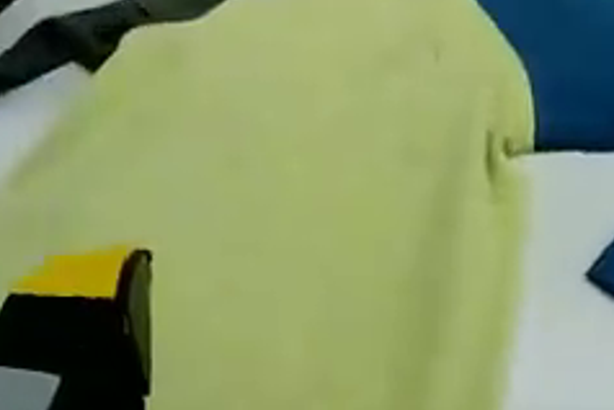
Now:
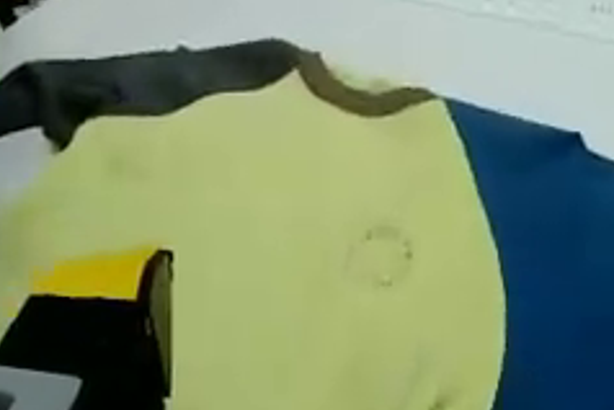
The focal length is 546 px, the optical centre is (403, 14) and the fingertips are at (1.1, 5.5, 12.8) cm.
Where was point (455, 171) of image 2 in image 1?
out of view
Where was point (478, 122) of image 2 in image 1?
out of view
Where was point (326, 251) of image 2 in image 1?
[364, 70]
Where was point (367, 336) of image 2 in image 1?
[421, 109]
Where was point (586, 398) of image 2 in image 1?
[607, 109]
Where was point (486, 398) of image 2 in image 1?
[528, 125]
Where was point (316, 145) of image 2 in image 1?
[337, 5]
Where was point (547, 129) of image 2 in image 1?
out of view
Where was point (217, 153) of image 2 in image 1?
[252, 32]
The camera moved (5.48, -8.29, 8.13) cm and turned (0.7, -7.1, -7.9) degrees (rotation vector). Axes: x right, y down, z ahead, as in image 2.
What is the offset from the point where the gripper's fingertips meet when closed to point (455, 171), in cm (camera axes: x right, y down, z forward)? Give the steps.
Same point in image 1: out of view, so can't triangulate
Depth ~ 27.7 cm
Right of the camera ~ 2.7 cm
Down from the camera ~ 8.2 cm
Offset = (right, down, depth) - fingertips = (2.7, 8.2, 27.7) - (1.1, 5.5, 12.8) = (1.6, 2.7, 14.9) cm
If I closed now, would that point be between the fingertips? no
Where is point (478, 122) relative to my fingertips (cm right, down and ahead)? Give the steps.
Same point in image 1: out of view, so can't triangulate
Depth ~ 29.9 cm
Right of the camera = (x - centre x) * depth / focal length = (478 - 403) * 29.9 / 546 = 4.1 cm
Down from the camera = (y - centre y) * depth / focal length = (122 - 14) * 29.9 / 546 = 5.9 cm
Offset = (right, down, depth) - fingertips = (4.1, 5.9, 29.9) - (1.1, 5.5, 12.8) = (3.0, 0.4, 17.1) cm
If I closed now, would that point be between the fingertips? no
